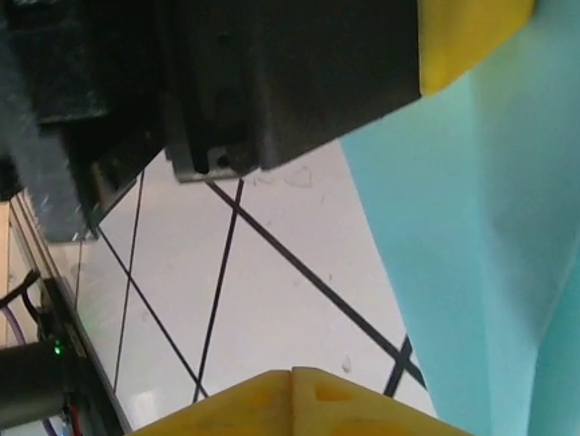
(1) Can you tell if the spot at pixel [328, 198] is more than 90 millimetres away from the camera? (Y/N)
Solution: Y
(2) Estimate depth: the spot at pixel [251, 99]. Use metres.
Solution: approx. 0.106 metres
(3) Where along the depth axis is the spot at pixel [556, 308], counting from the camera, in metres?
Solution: approx. 0.119 metres
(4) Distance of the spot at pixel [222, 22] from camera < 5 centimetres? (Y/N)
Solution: N
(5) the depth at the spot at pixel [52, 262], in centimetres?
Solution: approx. 50.0 centimetres
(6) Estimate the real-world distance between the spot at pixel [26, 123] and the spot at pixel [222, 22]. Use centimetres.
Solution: approx. 4.3 centimetres
